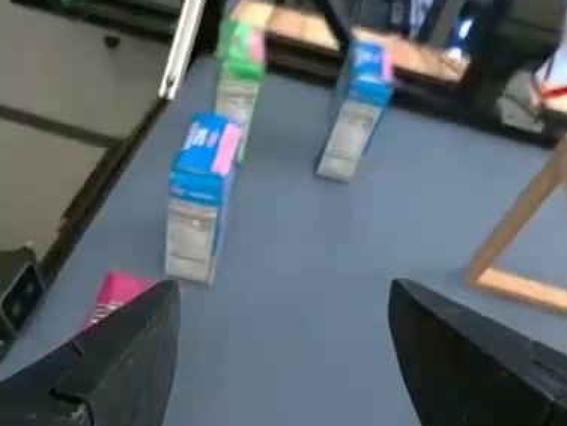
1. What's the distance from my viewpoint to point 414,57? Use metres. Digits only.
0.750
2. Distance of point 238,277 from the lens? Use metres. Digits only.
0.433
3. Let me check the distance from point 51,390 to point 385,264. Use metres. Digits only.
0.438
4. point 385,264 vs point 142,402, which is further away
point 385,264
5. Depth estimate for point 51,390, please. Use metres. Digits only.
0.059
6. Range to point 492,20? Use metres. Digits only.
0.570
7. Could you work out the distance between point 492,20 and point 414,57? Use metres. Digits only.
0.185
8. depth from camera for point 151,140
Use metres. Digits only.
0.528
